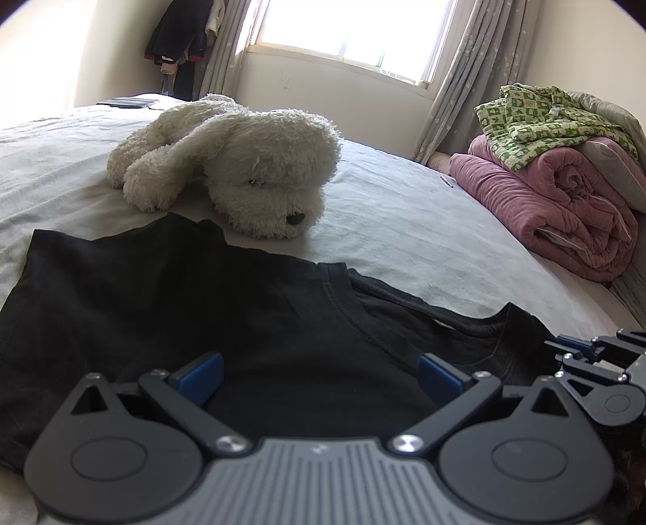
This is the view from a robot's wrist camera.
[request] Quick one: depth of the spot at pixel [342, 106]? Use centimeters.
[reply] The camera is 193.2 centimeters from the spot at pixel [342, 106].
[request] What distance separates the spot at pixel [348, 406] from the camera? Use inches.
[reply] Roughly 5.6 inches from the viewpoint.
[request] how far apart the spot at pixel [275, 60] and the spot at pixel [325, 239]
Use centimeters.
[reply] ~222.6 centimeters
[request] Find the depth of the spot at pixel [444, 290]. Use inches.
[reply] Depth: 11.1 inches.
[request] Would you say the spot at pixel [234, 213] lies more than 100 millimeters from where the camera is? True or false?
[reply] true
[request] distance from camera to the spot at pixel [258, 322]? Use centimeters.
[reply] Its depth is about 17.1 centimeters.
